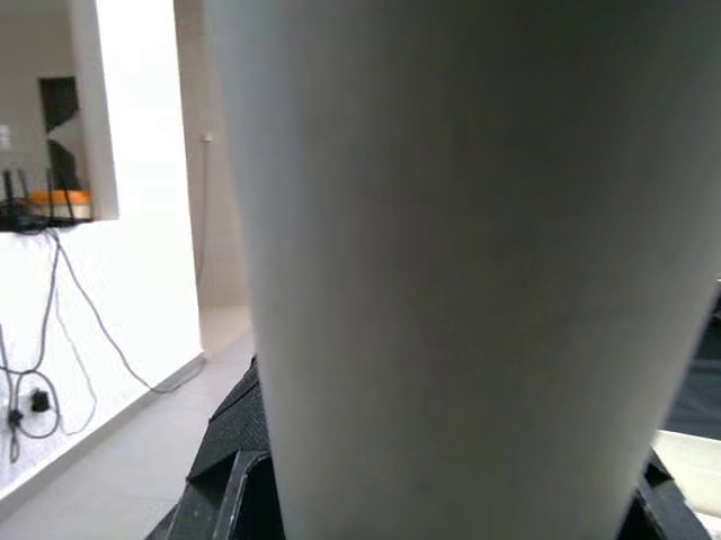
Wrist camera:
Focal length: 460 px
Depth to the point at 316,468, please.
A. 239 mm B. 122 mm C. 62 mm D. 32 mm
C
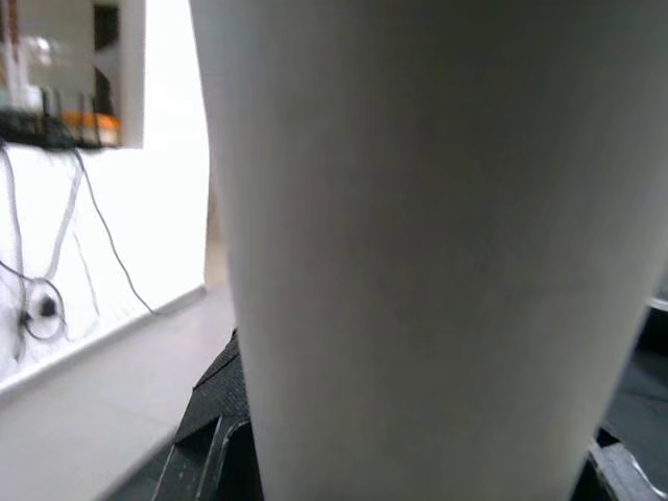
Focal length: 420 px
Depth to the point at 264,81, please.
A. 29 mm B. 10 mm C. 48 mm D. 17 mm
C
